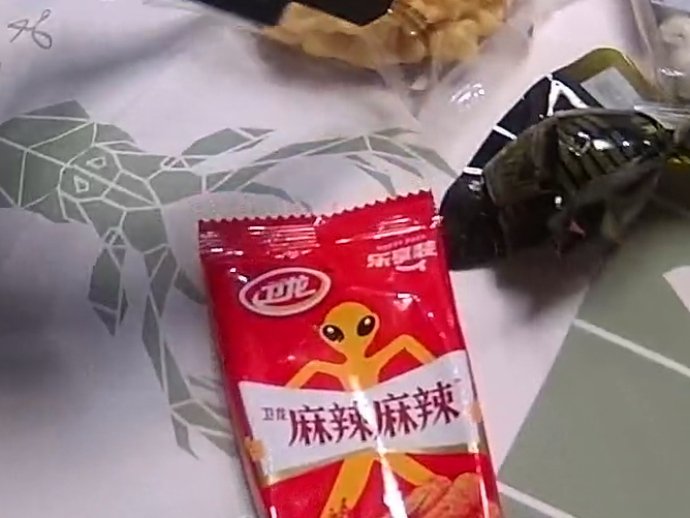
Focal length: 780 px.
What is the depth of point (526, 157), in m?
0.181
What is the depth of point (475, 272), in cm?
20.0
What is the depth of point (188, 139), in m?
0.228
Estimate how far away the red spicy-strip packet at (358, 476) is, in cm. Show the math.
Actual size ≈ 4.6 cm
Endpoints: (256, 490), (489, 459)
Apparent size = √((489 - 256)² + (490 - 459)²) = 235 px
Depth = focal length × actual size / apparent size = 780 × 4.6 / 235 = 15.3 cm
